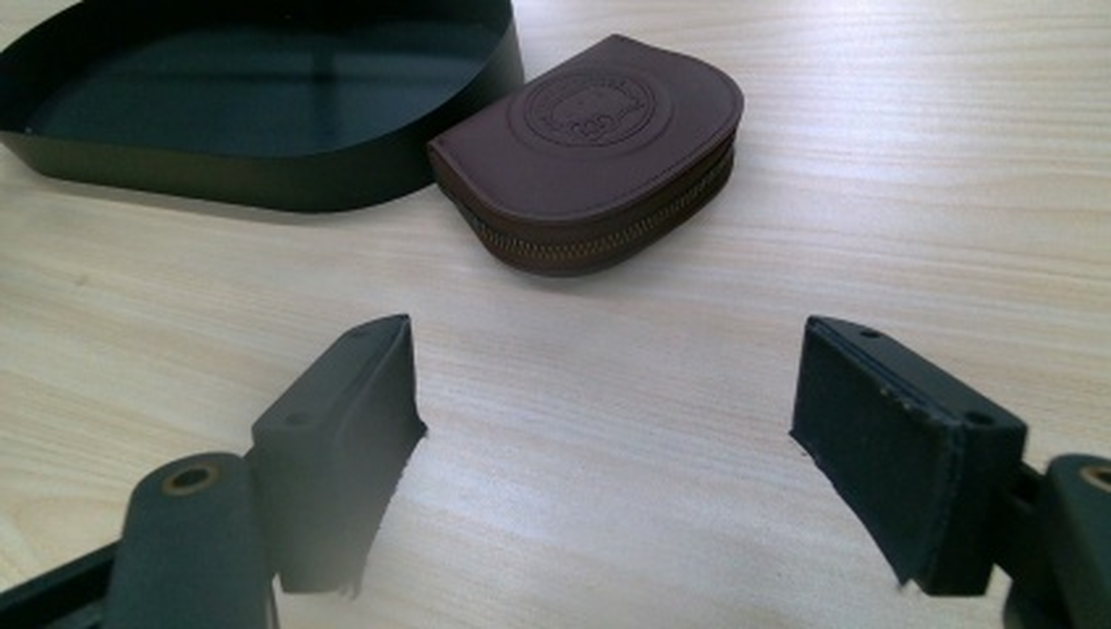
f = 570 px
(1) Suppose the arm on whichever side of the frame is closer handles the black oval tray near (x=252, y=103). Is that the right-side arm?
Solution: no
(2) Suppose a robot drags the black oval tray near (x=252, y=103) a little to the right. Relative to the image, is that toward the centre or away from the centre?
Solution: toward the centre
